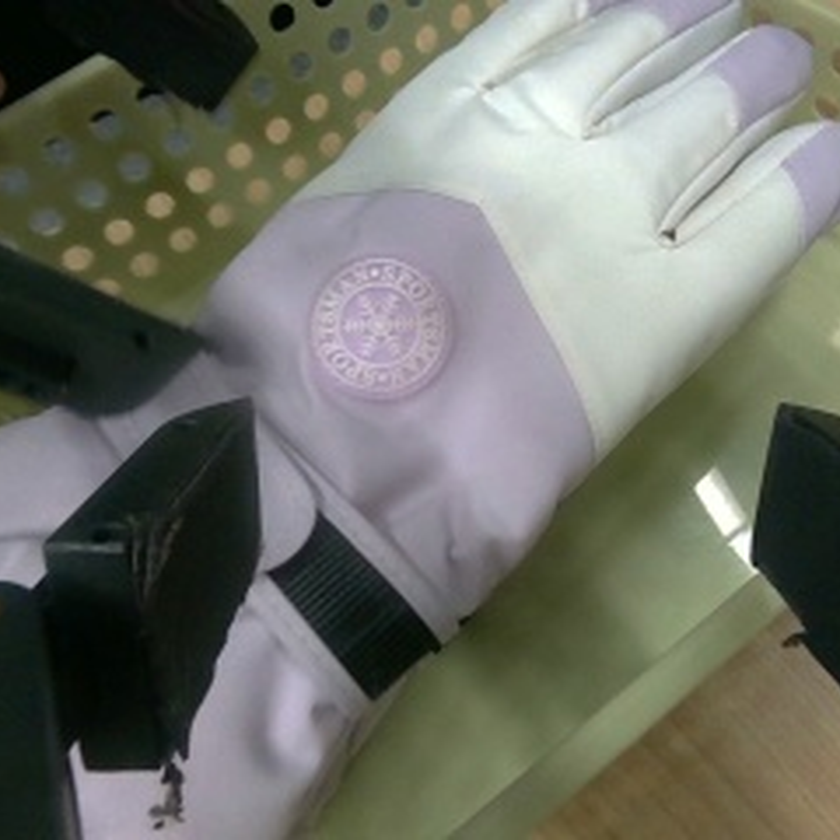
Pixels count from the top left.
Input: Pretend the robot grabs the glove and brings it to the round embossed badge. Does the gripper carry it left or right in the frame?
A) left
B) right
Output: A
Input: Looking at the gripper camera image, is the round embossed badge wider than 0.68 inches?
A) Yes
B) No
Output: A
